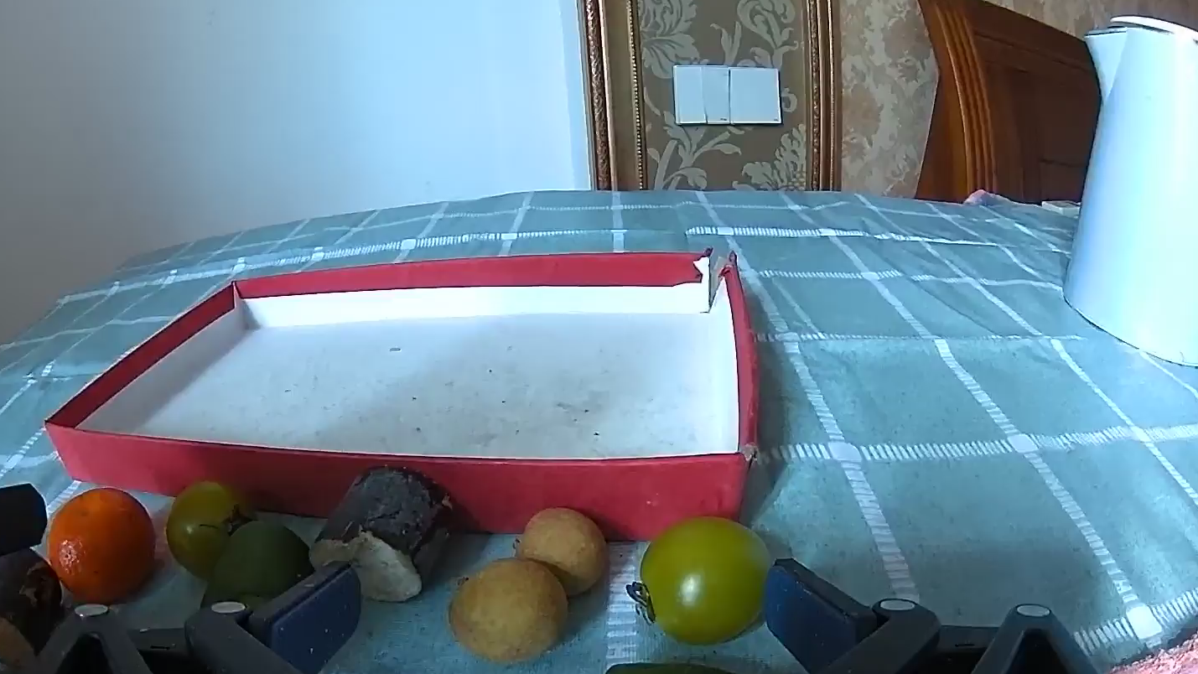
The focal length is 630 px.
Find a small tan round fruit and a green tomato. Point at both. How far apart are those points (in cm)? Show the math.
Small tan round fruit: at (506, 614), depth ≈ 14.8 cm
Green tomato: at (702, 576), depth ≈ 14.8 cm
Offset in the image plane ≈ 4.9 cm
Depth offset = 14.8 − 14.8 = 0.0 cm
Straight-line distance = √(offset in the image plane² + depth offset²) = √(4.9² + 0.0²) = 4.9 cm
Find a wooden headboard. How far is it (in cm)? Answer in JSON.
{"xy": [1019, 91], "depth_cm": 81.3}
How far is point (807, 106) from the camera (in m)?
0.83
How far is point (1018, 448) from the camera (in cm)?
21.5
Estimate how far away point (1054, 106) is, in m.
0.84
